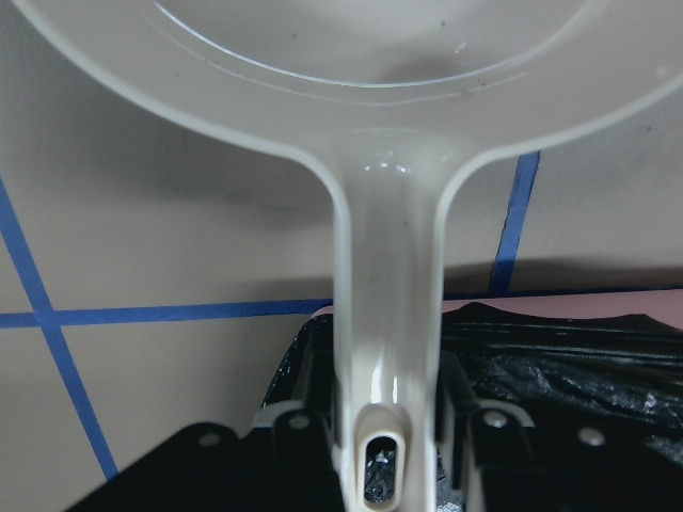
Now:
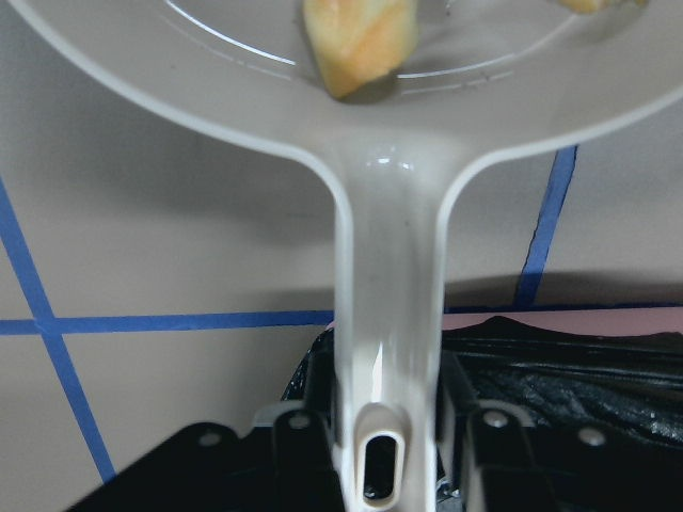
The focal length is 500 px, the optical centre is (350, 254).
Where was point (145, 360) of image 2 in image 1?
[140, 350]
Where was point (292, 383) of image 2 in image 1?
[280, 370]
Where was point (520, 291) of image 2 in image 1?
[494, 278]
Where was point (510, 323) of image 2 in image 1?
[486, 309]
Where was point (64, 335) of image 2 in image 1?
[63, 327]
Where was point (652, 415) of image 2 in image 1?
[612, 388]
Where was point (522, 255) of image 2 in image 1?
[495, 243]
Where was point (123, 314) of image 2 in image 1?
[118, 306]
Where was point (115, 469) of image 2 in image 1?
[115, 462]
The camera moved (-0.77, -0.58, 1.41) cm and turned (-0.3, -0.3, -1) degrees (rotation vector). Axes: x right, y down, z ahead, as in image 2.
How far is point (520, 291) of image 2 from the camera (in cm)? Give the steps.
In image 1: (494, 278)
Lens distortion: small
Without the rotation = (494, 278) rotated by (0.3, 0.3, 1) degrees = (496, 278)
Shift in x = 496 - 520 = -24 px
Pixels from centre = 496 - 350 = 146 px
Depth = (focal length · move right - pixels from centre · move ahead) / shift = (500 · (-0.77) - 146 · 1.41) / (-24) = (-385 - 205.86) / (-24) = -590.86 / (-24) = 24.6 cm
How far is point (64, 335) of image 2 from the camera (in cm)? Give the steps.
In image 1: (63, 327)
Lens distortion: small
Without the rotation = (63, 327) rotated by (0.3, 0.3, 1) degrees = (65, 319)
Shift in y = 319 - 335 = -16 px
Pixels from centre = 319 - 254 = 65 px
Depth = (focal length · move down - pixels from centre · move ahead) / shift = (500 · (-0.58) - 65 · 1.41) / (-16) = (-290 - 91.65) / (-16) = -381.65 / (-16) = 23.9 cm
